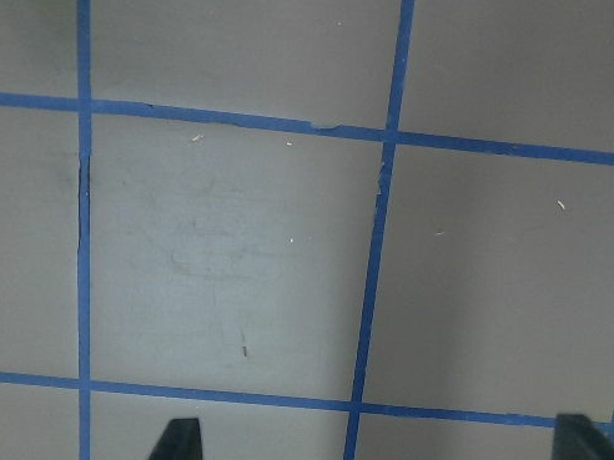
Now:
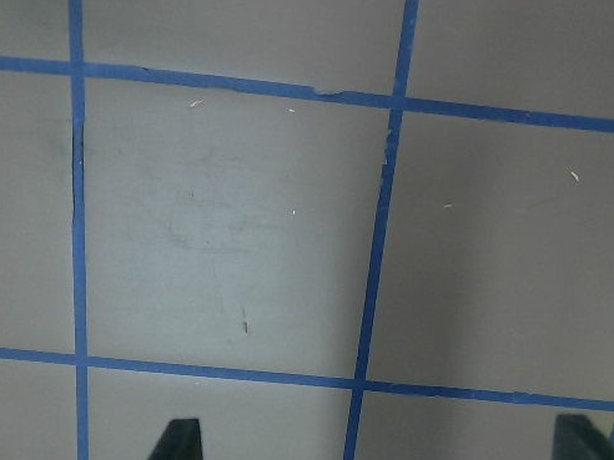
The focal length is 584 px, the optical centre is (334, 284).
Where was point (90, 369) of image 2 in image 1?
[93, 393]
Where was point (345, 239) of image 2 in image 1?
[341, 266]
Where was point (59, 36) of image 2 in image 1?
[67, 75]
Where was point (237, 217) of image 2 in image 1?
[237, 245]
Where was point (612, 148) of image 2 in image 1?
[596, 178]
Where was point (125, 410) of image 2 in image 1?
[127, 433]
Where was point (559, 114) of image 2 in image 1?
[545, 146]
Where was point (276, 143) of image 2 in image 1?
[274, 175]
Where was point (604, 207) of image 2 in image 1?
[590, 234]
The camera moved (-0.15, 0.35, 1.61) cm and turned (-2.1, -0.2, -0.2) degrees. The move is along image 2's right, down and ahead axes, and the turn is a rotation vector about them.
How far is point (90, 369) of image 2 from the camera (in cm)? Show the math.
In image 1: (93, 393)
Lens distortion: small
With the camera's turn undone = (93, 393) rotated by (2.1, 0.2, 0.2) degrees = (97, 370)
Shift in x = 97 - 90 = 7 px, too small to triangulate
Depth by eye ≈ 50.1 cm
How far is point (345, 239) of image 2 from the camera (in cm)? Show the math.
In image 1: (341, 266)
Lens distortion: small
With the camera's turn undone = (341, 266) rotated by (2.1, 0.2, 0.2) degrees = (343, 245)
Shift in y = 245 - 239 = 6 px, too small to triangulate
Depth by eye ≈ 47.1 cm
